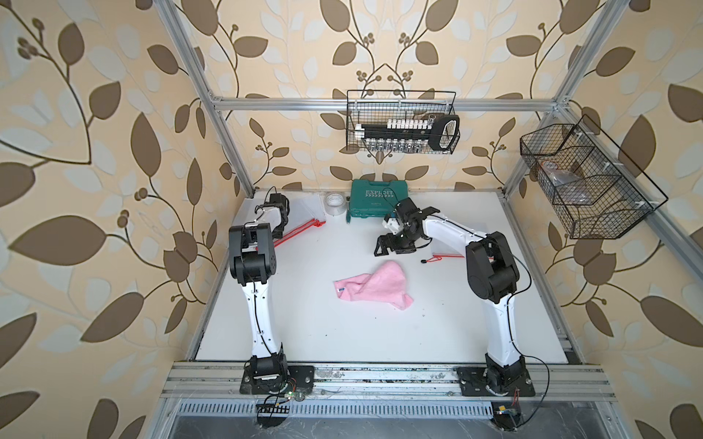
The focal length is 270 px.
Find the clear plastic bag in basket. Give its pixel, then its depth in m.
(571, 188), 0.713 m
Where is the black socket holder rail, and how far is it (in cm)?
(405, 135), 85.7 cm
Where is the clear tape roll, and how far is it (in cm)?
(335, 203), 117.8 cm
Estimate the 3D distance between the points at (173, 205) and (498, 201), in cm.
122.5
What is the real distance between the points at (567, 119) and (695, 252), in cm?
50.2
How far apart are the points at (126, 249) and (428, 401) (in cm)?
84.9
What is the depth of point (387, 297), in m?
0.854
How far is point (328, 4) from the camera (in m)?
0.734
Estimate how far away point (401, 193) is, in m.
1.189
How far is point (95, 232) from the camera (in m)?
0.560
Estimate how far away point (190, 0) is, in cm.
73.2
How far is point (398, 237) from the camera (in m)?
0.878
